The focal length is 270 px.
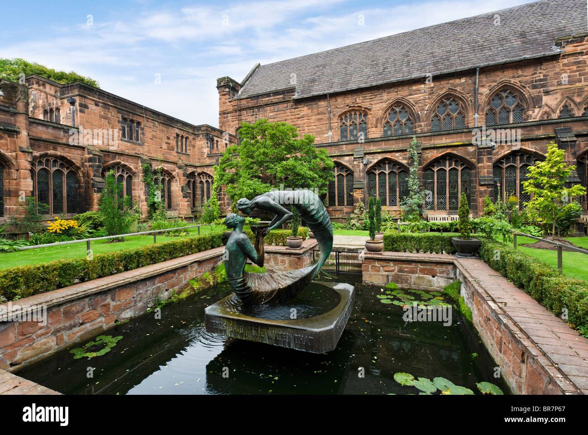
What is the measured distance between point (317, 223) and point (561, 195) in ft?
31.3

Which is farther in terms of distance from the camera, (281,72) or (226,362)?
(281,72)

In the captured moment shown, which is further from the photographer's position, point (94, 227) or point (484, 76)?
point (484, 76)

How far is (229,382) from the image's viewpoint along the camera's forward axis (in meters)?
3.89

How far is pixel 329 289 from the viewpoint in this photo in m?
5.81

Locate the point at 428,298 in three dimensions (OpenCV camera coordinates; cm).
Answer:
(369, 222, 729)

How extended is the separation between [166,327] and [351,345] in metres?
3.94

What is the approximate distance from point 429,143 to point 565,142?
5917 mm

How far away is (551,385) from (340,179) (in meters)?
16.3

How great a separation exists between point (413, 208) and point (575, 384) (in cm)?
1418

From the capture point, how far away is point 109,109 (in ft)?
59.5

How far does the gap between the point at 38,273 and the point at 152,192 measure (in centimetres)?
1435

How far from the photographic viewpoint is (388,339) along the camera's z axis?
5.07 metres

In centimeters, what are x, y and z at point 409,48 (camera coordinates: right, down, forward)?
(964, -1420, 2227)

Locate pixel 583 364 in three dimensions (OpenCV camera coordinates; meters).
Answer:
(2.83, 1.44, 2.60)

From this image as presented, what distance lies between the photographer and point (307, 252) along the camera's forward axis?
33.6 ft

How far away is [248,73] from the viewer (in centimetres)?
2895

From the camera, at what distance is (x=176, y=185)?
22219 mm

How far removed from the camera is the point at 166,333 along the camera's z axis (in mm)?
5523

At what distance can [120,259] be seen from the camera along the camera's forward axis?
6574 millimetres
